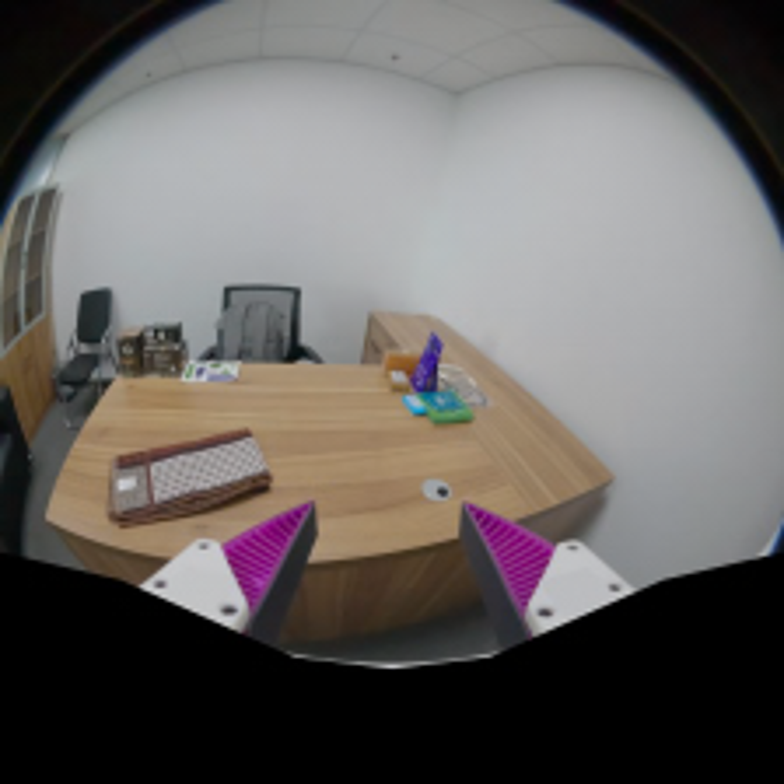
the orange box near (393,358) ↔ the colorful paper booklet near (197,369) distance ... 68 cm
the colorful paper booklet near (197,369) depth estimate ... 86 cm
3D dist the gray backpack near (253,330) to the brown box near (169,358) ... 56 cm
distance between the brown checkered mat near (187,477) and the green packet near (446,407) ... 73 cm
